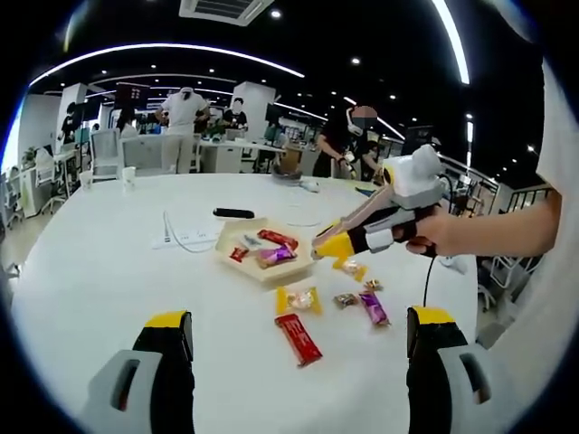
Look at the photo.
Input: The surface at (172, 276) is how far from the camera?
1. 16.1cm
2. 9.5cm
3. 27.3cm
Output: 3
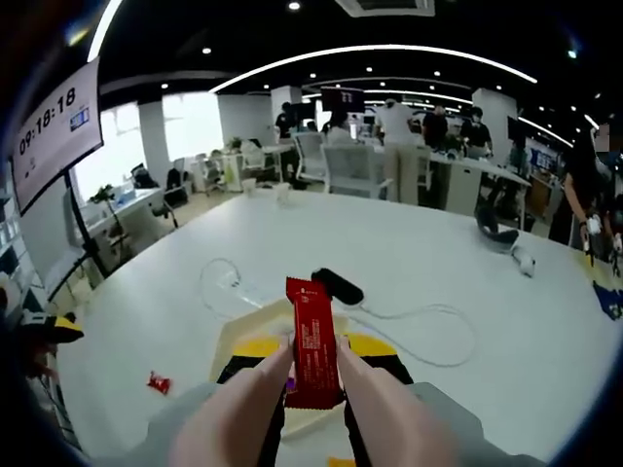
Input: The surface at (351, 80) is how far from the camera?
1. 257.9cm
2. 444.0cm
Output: 2
